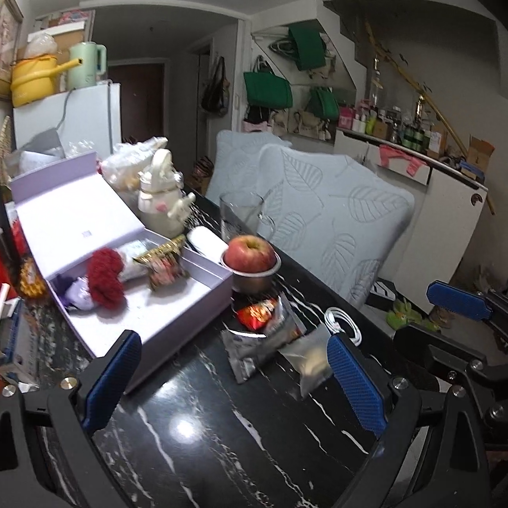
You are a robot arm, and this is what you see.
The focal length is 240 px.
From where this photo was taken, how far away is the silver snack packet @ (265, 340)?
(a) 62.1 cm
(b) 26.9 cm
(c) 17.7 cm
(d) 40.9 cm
(b) 26.9 cm
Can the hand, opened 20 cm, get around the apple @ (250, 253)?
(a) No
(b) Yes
(b) Yes
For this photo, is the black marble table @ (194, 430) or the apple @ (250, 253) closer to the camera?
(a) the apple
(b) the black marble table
(b) the black marble table
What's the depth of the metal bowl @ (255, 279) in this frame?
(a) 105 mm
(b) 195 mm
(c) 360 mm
(c) 360 mm
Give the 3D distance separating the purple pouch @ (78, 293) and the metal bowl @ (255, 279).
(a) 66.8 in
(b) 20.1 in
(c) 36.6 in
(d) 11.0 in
(d) 11.0 in
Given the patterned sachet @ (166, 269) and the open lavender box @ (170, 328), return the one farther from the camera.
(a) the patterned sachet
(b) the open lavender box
(a) the patterned sachet
